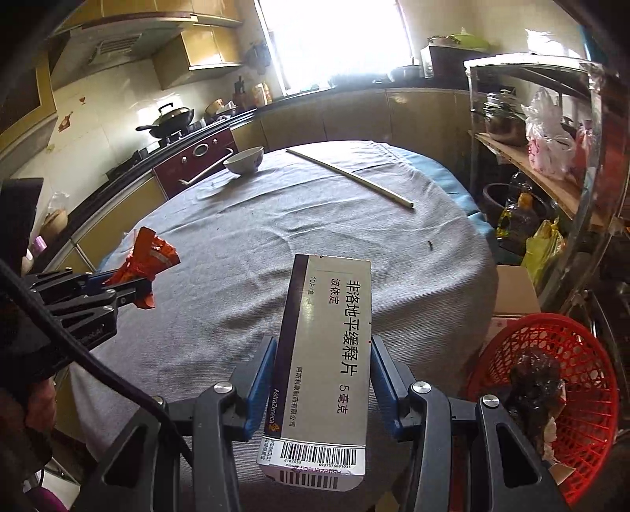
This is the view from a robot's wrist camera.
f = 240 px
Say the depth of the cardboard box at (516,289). About 35.5 centimeters.
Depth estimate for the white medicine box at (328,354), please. About 10.9 centimeters.
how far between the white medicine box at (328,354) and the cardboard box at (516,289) About 45.1 centimeters.
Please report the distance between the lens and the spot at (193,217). About 48.3 centimeters.
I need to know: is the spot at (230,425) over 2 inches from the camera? Yes.
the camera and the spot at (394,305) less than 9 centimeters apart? No.
